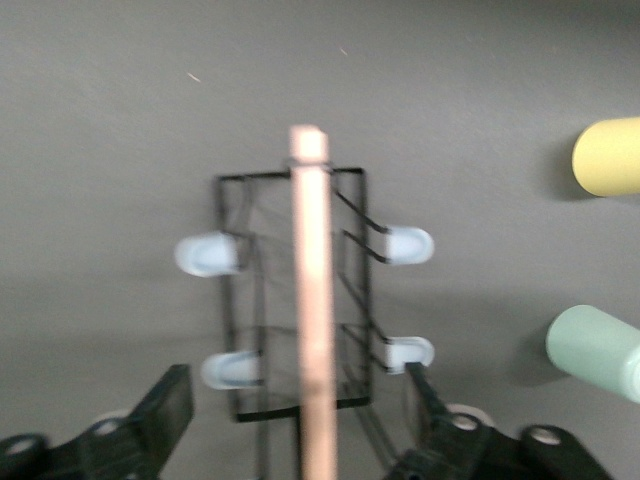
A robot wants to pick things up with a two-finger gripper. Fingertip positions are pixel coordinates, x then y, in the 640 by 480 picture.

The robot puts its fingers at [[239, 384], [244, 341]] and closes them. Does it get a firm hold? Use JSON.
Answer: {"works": true}

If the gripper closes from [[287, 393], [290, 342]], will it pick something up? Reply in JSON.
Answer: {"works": false, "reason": "misses"}

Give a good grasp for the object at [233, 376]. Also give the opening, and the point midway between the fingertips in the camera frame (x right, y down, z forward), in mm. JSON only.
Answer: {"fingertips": [[232, 338], [246, 395]], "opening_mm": 58, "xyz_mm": [-77, 114, 357]}

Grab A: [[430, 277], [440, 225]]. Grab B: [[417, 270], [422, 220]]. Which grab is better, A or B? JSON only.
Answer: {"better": "B", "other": "slips"}

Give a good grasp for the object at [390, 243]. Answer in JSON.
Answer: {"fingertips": [[379, 272], [399, 216]]}

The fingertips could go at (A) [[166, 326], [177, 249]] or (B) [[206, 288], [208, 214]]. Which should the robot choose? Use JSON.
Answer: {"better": "B", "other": "slips"}

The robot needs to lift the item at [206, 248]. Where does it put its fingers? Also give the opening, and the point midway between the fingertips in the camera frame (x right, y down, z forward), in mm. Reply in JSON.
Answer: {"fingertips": [[208, 222], [213, 281]], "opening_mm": 50, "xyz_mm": [-93, 6, 321]}

